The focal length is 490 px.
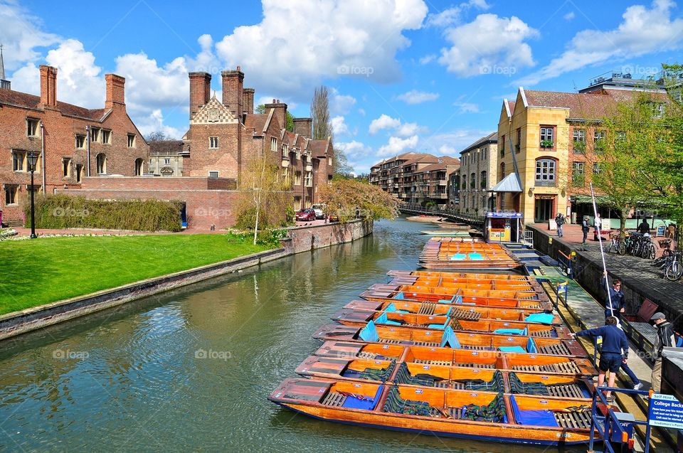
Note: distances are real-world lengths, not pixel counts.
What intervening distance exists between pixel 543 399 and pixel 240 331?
9.67 m

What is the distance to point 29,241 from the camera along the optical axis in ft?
74.4

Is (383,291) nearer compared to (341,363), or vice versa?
(341,363)

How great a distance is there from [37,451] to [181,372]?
3736 millimetres

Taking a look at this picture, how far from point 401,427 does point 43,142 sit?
37.6 m

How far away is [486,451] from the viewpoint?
8.55 metres

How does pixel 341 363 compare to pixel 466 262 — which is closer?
pixel 341 363

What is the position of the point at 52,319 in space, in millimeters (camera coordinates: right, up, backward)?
(-9077, -2925, -15289)

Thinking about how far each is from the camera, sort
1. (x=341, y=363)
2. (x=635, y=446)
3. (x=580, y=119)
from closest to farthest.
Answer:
(x=635, y=446) < (x=341, y=363) < (x=580, y=119)

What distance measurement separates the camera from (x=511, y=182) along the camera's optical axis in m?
41.8

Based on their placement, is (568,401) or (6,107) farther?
(6,107)

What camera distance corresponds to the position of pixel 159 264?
74.4ft

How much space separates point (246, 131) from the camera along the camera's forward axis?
43.1 meters

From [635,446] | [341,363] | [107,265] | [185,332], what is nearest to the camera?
[635,446]

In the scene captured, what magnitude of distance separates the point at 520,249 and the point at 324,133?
51157mm

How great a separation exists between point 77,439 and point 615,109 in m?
40.2

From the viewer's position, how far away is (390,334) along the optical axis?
13.3 metres

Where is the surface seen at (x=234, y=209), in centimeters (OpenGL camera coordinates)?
(-714, 114, -3250)

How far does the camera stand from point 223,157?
141 ft

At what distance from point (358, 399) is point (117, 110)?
137ft

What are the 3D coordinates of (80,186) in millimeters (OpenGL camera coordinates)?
(-21251, 3238, -39594)

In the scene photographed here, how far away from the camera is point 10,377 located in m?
11.7

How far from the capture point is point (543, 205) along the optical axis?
142 feet
